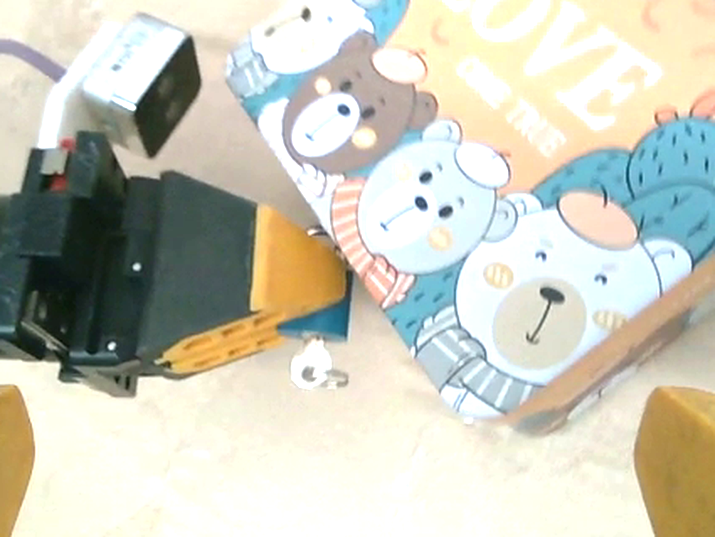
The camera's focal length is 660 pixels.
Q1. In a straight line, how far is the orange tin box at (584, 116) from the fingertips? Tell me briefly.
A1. From the end effector fingertips to the orange tin box at (584, 116) it is 133 mm.

